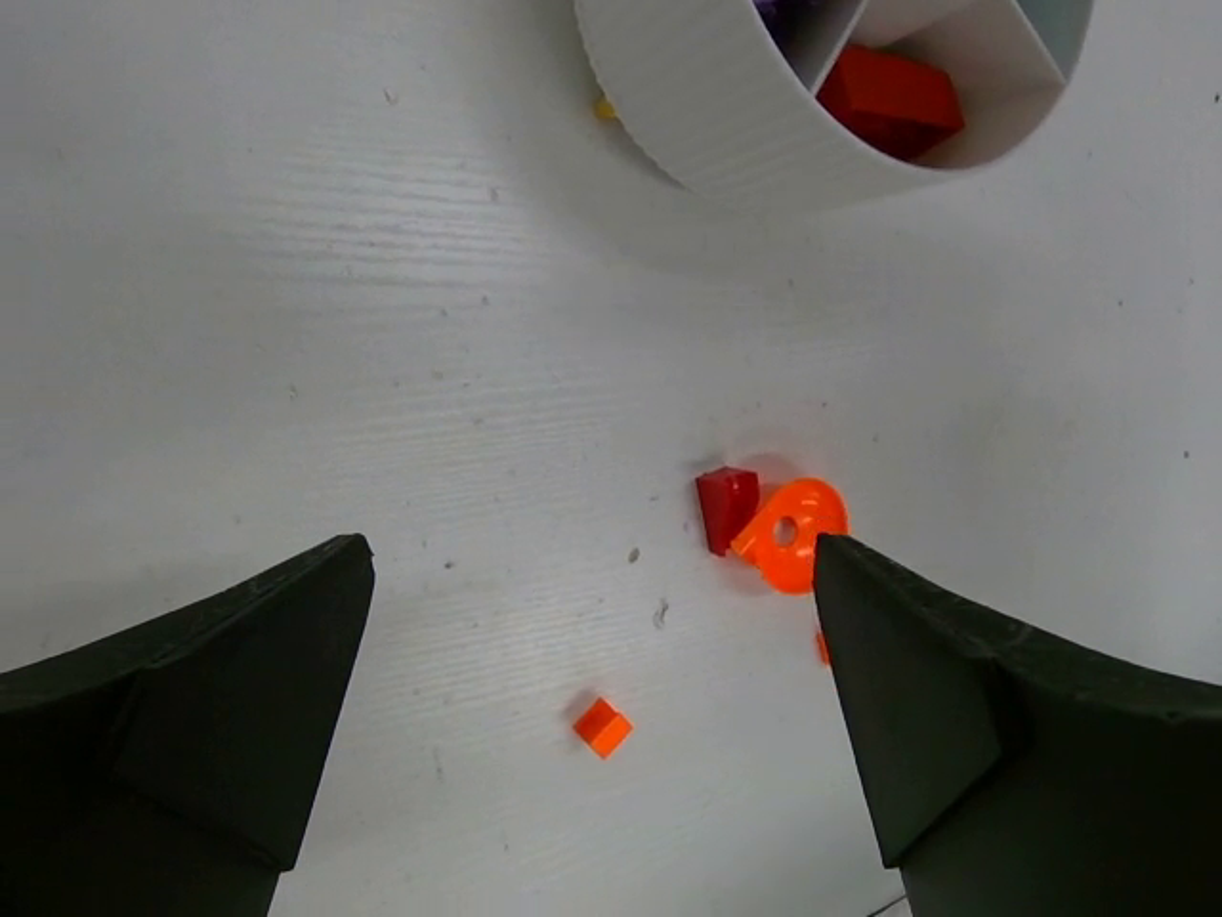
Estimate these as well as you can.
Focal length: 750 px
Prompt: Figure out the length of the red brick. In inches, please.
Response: about 1.3 inches

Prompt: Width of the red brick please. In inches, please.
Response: about 0.8 inches

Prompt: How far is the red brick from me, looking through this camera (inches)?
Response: about 11.2 inches

